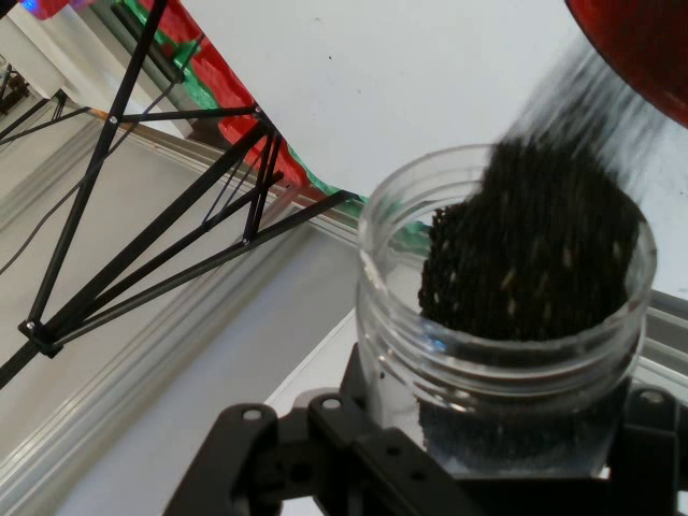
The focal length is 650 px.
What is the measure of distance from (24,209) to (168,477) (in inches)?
60.53

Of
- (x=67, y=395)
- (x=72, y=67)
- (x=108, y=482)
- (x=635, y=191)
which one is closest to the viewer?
(x=635, y=191)

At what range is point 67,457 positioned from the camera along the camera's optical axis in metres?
1.033

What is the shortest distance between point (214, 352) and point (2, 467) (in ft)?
1.205

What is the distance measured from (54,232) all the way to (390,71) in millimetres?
1585

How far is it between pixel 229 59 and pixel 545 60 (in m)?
0.464

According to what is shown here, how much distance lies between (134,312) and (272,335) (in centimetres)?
32.7

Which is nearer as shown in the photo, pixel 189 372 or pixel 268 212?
pixel 189 372

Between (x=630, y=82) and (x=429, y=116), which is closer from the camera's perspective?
(x=630, y=82)

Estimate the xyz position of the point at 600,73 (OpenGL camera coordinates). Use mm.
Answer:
(127, 92, -326)

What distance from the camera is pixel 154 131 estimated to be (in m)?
1.859

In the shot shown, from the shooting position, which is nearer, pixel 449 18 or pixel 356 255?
pixel 449 18

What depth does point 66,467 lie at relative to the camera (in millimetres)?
1031

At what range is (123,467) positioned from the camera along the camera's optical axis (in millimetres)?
976

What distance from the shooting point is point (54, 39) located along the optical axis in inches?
61.79

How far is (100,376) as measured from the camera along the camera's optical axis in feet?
3.531

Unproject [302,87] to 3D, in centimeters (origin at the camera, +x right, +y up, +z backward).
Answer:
(-4.1, 16.6, -63.5)

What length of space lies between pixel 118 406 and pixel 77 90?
134.3 cm

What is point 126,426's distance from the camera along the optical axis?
103.9cm

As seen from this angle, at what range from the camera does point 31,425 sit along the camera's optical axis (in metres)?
1.098

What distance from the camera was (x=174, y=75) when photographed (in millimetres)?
1163

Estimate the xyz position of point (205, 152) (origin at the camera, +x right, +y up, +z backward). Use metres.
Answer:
(-0.329, 0.251, -1.548)

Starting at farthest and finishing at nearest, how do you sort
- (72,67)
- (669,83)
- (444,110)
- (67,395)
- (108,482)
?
(72,67)
(67,395)
(108,482)
(444,110)
(669,83)
